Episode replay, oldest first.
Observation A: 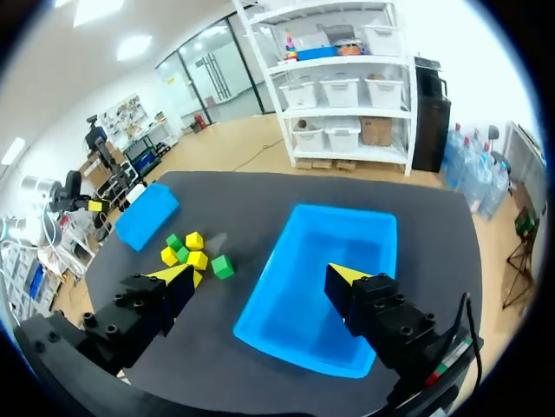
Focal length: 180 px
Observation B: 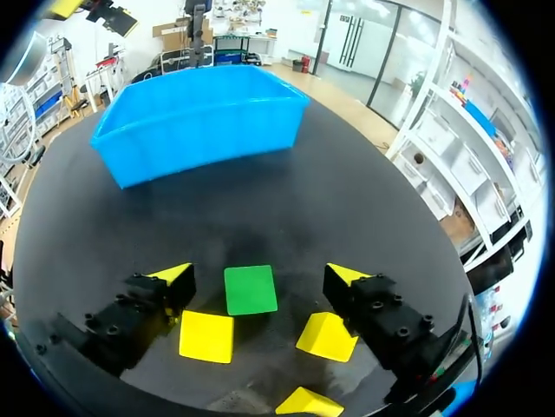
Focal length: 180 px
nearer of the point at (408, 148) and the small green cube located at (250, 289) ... The small green cube located at (250, 289)
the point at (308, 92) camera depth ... 2.220 metres
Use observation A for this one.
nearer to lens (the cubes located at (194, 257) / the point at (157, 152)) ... The cubes located at (194, 257)
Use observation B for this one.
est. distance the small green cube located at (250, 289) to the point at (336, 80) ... 3.713 metres
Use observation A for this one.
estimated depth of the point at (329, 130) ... 1.328 metres
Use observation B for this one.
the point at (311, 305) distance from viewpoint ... 0.118 metres
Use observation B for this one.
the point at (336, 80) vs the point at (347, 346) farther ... The point at (336, 80)
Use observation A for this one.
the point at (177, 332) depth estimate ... 0.262 metres
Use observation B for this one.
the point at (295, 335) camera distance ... 0.104 metres
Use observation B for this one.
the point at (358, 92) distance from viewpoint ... 2.442 metres
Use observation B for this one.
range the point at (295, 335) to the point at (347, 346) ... 0.040 metres
